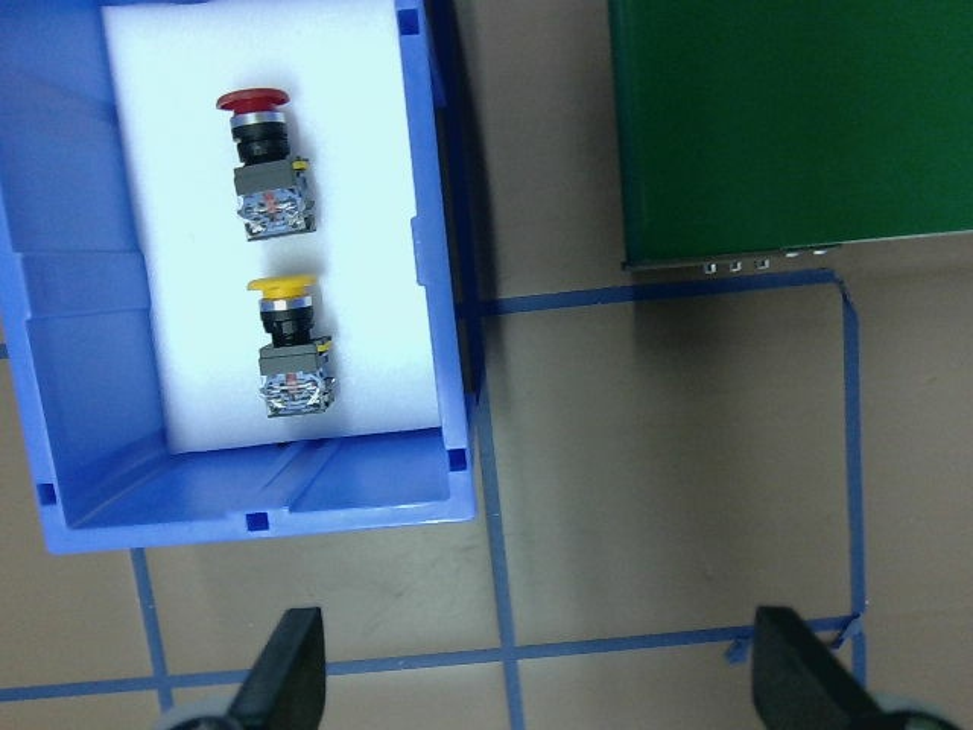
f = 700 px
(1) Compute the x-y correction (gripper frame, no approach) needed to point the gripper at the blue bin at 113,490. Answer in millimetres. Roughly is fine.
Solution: Left 208 mm, down 28 mm.
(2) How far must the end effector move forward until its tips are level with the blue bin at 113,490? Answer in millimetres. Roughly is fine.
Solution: 199 mm.
